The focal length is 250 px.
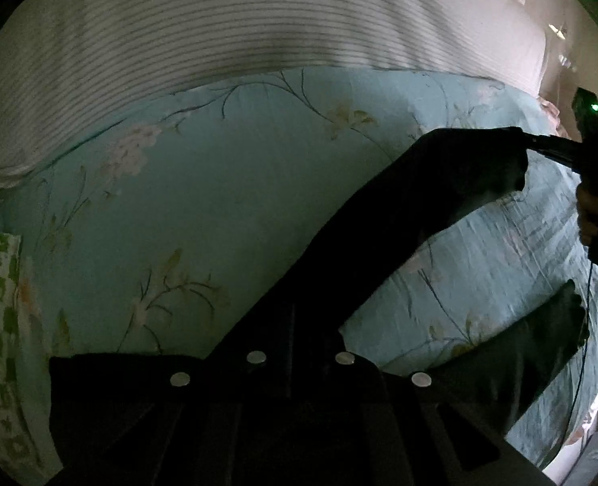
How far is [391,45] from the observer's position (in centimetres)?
26.4

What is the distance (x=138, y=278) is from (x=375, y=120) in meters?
0.32

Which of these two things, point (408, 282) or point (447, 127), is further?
point (447, 127)

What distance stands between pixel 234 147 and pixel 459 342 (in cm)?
31.2

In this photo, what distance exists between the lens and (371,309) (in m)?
0.21

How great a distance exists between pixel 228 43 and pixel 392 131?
22.9 cm

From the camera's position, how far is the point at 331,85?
26.2cm

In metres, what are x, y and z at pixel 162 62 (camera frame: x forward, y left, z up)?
(0.216, 0.174, 0.229)

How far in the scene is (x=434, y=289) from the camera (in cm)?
22.0

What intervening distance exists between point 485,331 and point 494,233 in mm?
134

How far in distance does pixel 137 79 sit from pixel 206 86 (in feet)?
0.33

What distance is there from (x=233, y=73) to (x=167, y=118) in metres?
0.10

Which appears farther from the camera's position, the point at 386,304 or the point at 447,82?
the point at 447,82

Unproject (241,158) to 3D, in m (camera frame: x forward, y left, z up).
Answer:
(0.242, 0.060, 0.088)

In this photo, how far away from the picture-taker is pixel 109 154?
8.81 inches

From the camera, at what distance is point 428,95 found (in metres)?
0.30

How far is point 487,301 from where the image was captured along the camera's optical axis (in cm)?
22.0

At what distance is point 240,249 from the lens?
0.711 feet

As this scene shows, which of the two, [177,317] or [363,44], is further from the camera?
[363,44]

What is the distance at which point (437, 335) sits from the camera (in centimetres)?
20.1

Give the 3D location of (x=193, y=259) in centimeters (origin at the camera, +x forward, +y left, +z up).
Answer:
(20.8, 9.5, -1.5)
